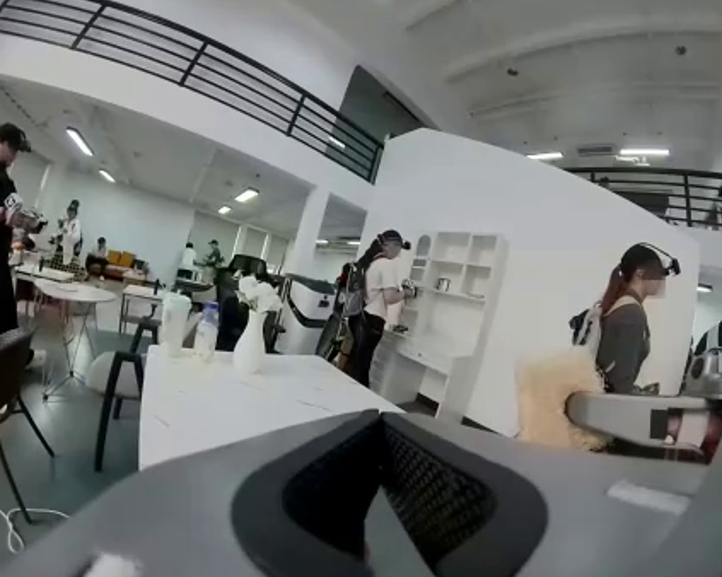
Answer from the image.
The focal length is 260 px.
Q1. Distance, the surface at 451,205 to the surface at 417,374 in meters? Number only.
A1. 2.00

Q2. Distance, the surface at 519,171 to the surface at 401,384 in meters? Number only.
A2. 2.60

Q3. Distance, the surface at 391,214 to the surface at 477,103 in meters? Number only.
A3. 3.62

Q4. How far away from the viewer does the surface at 451,205 sit in meters? Number only.
A4. 2.86

Q5. Estimate depth: the surface at 151,272. Answer in meters. Number only.
A5. 4.98

Q6. Which sits further from the lens, the surface at 477,103 or the surface at 401,384?
A6. surface at 477,103

